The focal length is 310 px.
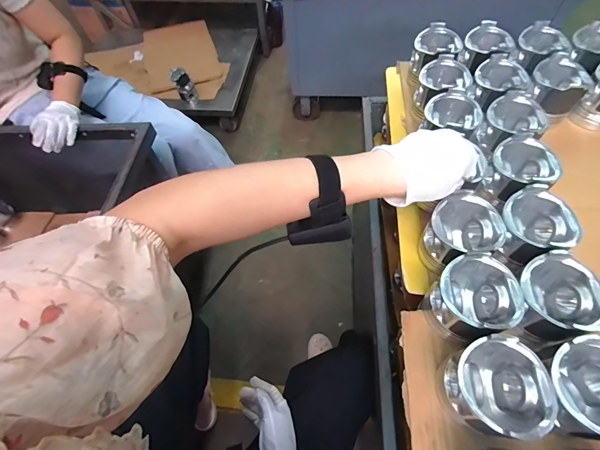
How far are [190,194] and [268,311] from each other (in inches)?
39.14

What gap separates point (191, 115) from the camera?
62.01 inches

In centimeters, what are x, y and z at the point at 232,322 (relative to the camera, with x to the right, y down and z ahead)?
(-24.8, 35.9, 115.5)

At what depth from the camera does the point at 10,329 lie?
0.529 feet

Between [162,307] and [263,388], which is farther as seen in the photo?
[263,388]

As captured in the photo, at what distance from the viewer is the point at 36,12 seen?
77.0 cm

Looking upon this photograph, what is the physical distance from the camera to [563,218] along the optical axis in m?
0.374

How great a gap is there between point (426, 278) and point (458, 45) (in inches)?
17.30

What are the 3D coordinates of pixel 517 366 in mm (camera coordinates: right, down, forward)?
(218, 142, 314)

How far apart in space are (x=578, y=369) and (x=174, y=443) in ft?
2.365

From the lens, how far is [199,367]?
68.6cm

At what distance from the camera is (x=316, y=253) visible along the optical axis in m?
1.243

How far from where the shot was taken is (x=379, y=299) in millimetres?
526

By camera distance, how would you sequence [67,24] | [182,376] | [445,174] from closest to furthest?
[445,174] → [182,376] → [67,24]

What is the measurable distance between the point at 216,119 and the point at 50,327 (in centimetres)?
165.7

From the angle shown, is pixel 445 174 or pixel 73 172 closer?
pixel 445 174

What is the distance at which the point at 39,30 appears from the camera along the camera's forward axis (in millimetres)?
804

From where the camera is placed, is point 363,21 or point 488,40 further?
point 363,21

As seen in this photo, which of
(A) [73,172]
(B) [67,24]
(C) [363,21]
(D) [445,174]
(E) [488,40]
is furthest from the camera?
(C) [363,21]

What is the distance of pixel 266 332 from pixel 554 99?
3.364 feet

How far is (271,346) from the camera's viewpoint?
1124mm

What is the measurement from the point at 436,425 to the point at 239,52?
192.3 centimetres

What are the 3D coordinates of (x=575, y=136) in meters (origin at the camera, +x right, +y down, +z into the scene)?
(0.484, -0.155, 0.548)
